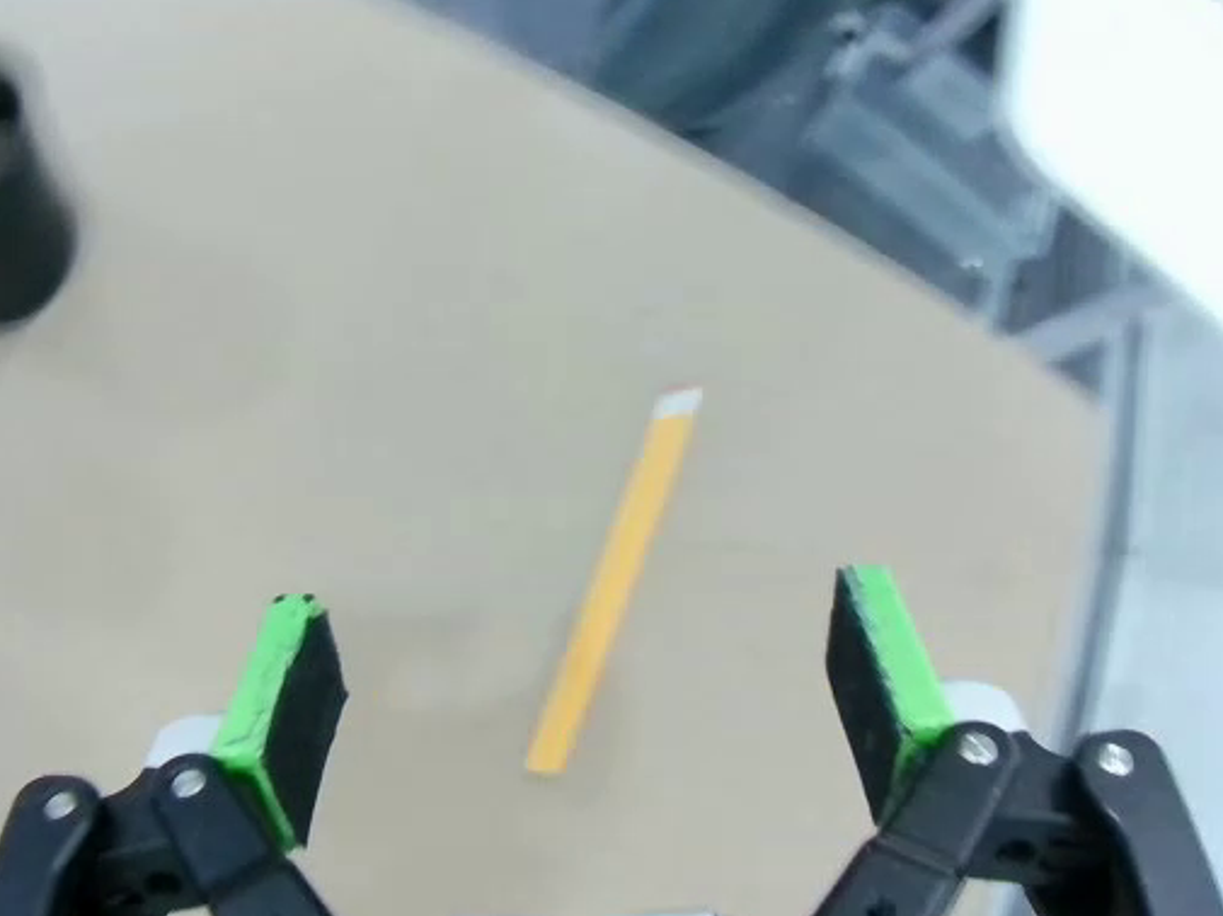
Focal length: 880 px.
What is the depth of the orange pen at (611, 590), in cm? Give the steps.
Physical size ≈ 18.7 cm
Endpoints: (543, 773), (685, 392)
Apparent size = √((685 - 543)² + (773 - 392)²) = 407 px
Distance = focal length × physical size / apparent size = 880 × 18.7 / 407 = 40.4 cm
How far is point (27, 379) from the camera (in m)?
0.334
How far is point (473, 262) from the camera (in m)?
0.405
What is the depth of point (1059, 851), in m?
0.081
